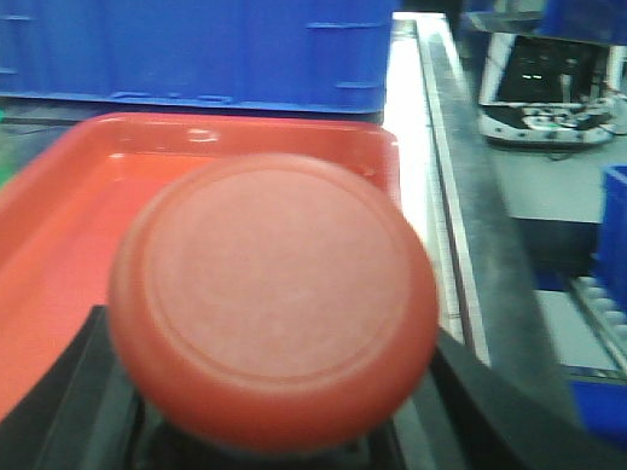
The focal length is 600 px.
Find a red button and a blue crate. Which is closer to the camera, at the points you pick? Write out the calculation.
Red button: at (274, 295), depth: about 7.4 cm
Blue crate: at (244, 15), depth: about 53.8 cm
Compare the depths: 7.4 < 53.8
Closer: red button
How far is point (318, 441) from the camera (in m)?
0.070
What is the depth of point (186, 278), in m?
0.076
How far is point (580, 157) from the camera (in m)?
2.138
